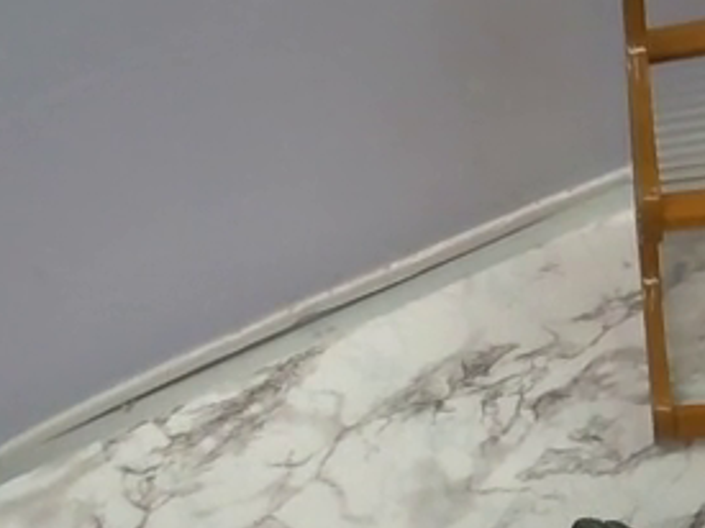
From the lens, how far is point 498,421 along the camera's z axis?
645mm

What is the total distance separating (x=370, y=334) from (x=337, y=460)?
0.102 metres

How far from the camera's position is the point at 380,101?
2.174 feet

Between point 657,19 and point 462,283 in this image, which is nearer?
point 657,19

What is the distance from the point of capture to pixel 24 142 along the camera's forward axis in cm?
60.5

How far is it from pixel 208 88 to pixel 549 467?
0.309 m

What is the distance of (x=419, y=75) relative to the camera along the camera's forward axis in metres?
0.660

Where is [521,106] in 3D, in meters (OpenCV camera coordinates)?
(0.113, -0.103, 0.700)

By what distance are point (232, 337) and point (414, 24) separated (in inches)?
10.38

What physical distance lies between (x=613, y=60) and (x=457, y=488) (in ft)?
0.993

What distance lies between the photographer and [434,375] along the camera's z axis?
0.682m

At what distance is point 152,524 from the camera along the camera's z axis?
666 millimetres

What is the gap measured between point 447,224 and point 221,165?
18.3cm

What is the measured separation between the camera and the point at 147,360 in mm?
753

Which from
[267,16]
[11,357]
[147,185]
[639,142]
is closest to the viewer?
[639,142]

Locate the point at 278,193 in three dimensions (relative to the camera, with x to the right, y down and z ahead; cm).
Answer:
(-5.0, -4.5, 68.7)

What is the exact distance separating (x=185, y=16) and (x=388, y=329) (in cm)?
25.6

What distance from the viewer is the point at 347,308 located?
29.26 inches

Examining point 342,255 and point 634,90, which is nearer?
point 634,90

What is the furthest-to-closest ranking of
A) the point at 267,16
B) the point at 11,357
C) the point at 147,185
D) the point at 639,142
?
the point at 11,357 > the point at 147,185 > the point at 267,16 > the point at 639,142

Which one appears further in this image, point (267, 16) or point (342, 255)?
point (342, 255)

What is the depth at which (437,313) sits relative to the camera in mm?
715

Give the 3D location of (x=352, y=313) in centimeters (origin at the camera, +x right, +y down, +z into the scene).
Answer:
(0.0, 3.8, 73.7)
